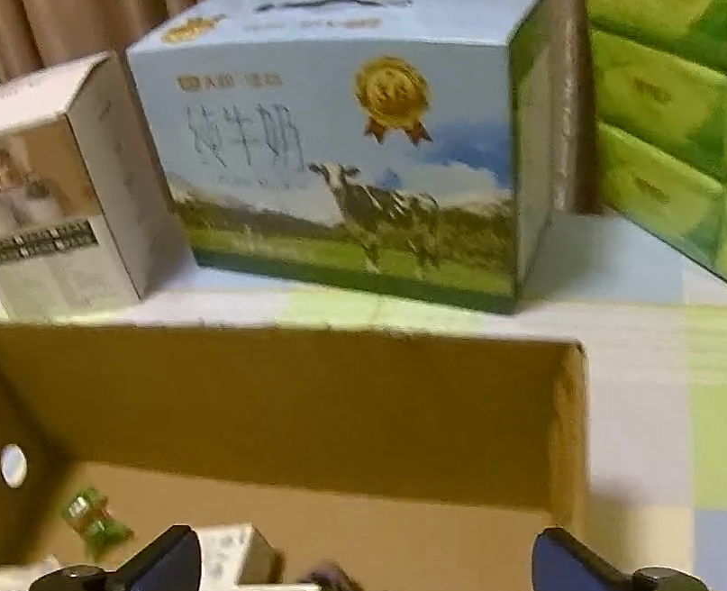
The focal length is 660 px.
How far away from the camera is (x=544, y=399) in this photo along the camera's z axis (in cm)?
28.8

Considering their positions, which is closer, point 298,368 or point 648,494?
point 298,368

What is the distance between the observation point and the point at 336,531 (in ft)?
1.182

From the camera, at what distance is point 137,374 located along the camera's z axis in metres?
0.340

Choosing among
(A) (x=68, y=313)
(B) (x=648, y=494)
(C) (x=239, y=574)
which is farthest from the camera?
(A) (x=68, y=313)

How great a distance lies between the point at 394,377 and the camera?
0.301 m

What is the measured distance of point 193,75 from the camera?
445 millimetres

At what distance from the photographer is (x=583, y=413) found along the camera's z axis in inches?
9.49

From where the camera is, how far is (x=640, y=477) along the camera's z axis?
0.358m

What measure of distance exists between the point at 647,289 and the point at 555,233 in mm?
97

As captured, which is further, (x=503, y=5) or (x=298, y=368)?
(x=503, y=5)

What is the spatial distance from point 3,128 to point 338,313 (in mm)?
293

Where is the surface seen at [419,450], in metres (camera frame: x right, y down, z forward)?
(0.028, 0.077, 0.332)

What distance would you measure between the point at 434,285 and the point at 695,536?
0.821 feet

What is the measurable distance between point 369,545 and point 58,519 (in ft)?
0.679

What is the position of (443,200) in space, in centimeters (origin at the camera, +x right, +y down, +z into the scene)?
(5.2, -6.2, 43.4)

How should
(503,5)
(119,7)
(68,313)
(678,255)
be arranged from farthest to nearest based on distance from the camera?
(119,7) → (68,313) → (678,255) → (503,5)

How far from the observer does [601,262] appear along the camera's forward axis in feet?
1.675

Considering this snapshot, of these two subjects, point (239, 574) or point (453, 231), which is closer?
point (239, 574)

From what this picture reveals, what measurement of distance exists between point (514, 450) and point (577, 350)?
7.7 centimetres

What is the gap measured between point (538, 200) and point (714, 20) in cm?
18.1

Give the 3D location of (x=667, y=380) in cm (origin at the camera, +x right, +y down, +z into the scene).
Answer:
(20.0, 5.2, 41.0)

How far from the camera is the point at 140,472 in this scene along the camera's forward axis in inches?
16.05
